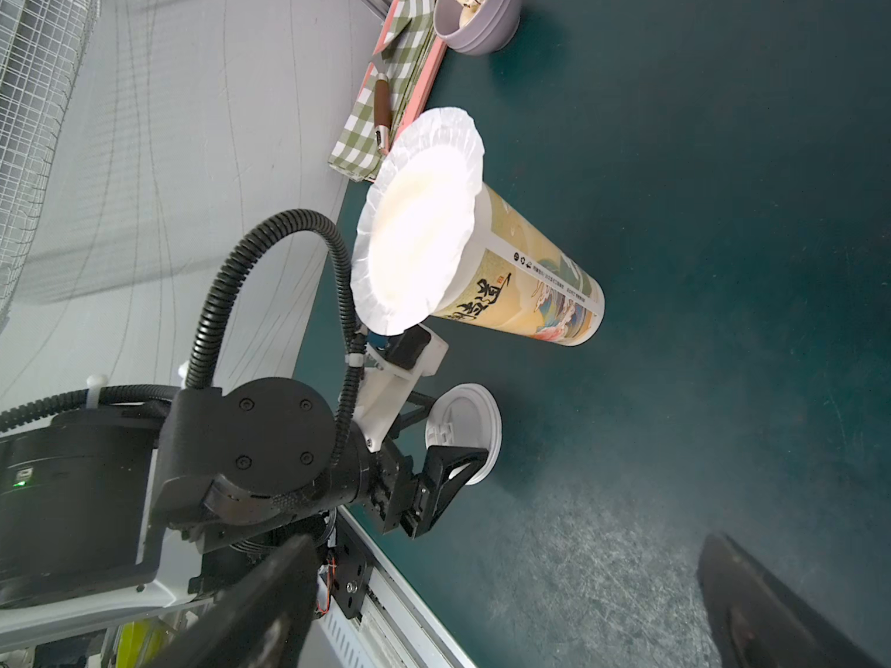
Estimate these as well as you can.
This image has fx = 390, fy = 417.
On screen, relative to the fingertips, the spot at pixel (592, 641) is lower.
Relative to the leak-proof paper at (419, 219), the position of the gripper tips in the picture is lower.
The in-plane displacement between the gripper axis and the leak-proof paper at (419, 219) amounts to 44 mm left and 46 mm up.
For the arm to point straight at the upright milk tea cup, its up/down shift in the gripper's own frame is 3 mm up.
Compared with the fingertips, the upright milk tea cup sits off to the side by 23 mm right.
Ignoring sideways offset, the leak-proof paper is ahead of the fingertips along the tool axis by 160 mm.
